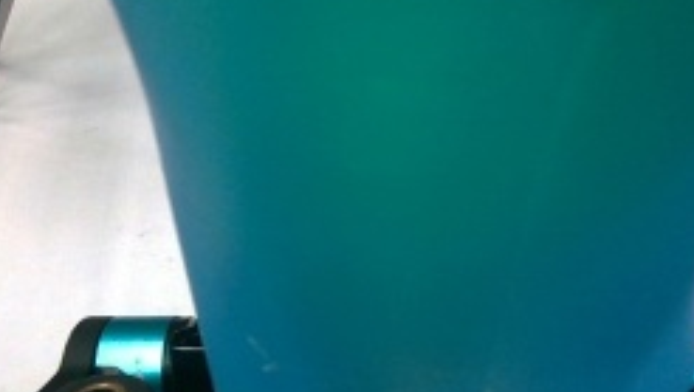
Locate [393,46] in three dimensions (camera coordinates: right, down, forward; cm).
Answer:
(0.3, -0.9, 4.0)

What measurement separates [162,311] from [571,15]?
0.743 feet

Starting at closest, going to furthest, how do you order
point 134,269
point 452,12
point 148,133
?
point 452,12 → point 134,269 → point 148,133

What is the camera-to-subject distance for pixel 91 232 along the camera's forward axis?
269mm

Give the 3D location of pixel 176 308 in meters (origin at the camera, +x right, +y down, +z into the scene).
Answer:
(-0.068, 0.045, 0.241)

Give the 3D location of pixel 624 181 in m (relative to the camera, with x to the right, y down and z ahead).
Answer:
(0.020, -0.001, 0.045)

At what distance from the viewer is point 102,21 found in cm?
38.9

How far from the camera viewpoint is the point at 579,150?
1.72 inches

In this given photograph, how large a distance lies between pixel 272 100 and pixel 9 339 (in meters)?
0.232

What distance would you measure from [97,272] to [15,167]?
8.4cm

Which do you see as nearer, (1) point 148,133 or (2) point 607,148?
(2) point 607,148

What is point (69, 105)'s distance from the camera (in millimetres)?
330

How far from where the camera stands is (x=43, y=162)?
300 mm

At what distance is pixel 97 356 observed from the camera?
0.079 m

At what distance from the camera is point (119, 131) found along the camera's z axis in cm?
31.7

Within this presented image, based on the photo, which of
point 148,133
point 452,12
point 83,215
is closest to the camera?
point 452,12

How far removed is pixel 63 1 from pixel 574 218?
1.411 feet

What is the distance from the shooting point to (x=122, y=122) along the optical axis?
1.055 ft

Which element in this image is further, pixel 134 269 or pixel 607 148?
pixel 134 269

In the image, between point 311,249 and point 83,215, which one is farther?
point 83,215

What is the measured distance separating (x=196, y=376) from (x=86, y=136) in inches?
10.38

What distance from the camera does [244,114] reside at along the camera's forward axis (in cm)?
4.5
